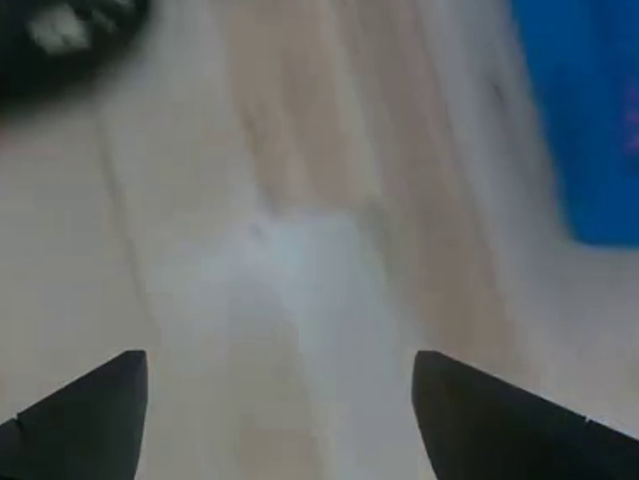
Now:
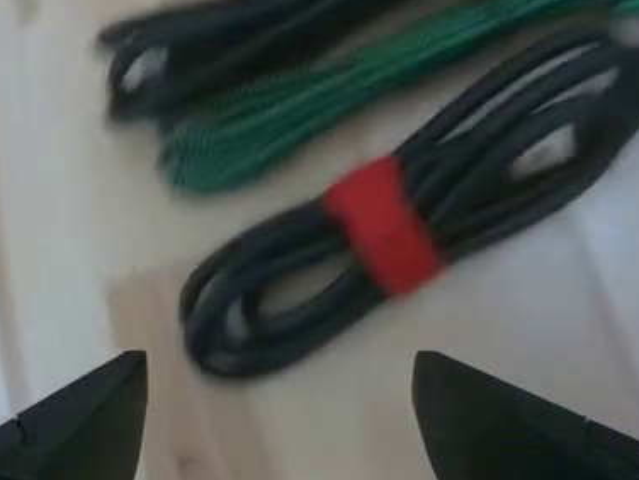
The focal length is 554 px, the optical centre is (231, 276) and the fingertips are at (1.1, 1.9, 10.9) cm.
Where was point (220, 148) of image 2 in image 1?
out of view
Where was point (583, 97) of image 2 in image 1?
out of view
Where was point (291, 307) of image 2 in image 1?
out of view
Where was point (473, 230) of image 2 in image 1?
[11, 91]
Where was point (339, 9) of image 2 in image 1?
out of view
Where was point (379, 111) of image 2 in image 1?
out of view
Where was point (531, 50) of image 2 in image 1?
out of view
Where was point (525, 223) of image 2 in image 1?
[57, 90]
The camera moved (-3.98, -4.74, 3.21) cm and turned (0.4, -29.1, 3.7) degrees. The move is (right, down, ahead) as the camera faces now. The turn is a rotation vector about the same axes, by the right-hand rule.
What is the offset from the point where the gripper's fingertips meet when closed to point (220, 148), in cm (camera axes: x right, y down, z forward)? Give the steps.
In image 1: out of view, so can't triangulate
Depth ≈ 15.4 cm
Right of the camera = (x - centre x) × depth / focal length = (220 - 231) × 15.4 / 554 = -0.3 cm
Down from the camera = (y - centre y) × depth / focal length = (148 - 276) × 15.4 / 554 = -3.6 cm
From the fingertips = (right, down, depth) - fingertips = (-0.3, -3.6, 15.4) - (1.1, 1.9, 10.9) = (-1.4, -5.5, 4.5) cm
Between the fingers? no
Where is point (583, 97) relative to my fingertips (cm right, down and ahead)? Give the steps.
In image 1: out of view, so can't triangulate
Depth ≈ 12.4 cm
Right of the camera = (x - centre x) × depth / focal length = (583 - 231) × 12.4 / 554 = 7.9 cm
Down from the camera = (y - centre y) × depth / focal length = (97 - 276) × 12.4 / 554 = -4.0 cm
From the fingertips = (right, down, depth) - fingertips = (7.9, -4.0, 12.4) - (1.1, 1.9, 10.9) = (6.8, -5.9, 1.5) cm
Between the fingers? no
